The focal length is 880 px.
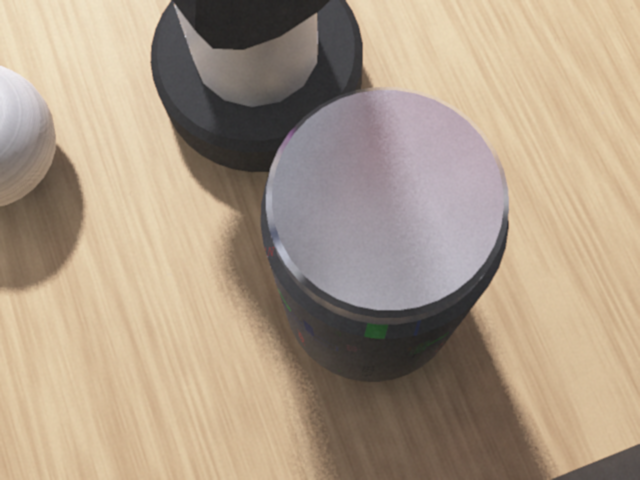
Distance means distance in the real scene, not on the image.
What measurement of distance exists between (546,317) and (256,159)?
0.154m

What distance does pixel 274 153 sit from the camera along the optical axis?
40.4cm

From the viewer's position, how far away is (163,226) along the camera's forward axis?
0.424 m

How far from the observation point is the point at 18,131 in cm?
38.1

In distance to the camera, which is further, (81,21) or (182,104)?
(81,21)

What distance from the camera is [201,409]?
1.315 ft

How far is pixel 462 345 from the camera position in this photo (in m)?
0.406

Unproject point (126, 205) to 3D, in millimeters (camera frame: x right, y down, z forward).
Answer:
(-94, -17, 428)

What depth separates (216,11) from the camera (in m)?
0.279

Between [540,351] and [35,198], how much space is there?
0.253 metres

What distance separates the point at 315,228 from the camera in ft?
0.869

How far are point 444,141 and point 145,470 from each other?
21.6 cm

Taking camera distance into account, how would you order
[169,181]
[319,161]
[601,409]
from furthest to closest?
[169,181] > [601,409] > [319,161]

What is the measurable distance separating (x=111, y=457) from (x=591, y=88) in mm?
291

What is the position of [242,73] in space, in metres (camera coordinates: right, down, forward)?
(-0.033, -0.070, 0.369)

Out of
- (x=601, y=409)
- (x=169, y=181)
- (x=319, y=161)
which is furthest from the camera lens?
(x=169, y=181)

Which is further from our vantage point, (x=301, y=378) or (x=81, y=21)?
(x=81, y=21)

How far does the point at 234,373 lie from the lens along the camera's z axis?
1.328ft

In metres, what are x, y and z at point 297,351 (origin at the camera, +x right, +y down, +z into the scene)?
(-0.010, 0.052, 0.407)

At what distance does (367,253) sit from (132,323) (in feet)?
0.606

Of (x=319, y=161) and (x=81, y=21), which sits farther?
(x=81, y=21)

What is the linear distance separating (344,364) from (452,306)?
90 millimetres

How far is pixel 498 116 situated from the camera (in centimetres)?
43.6
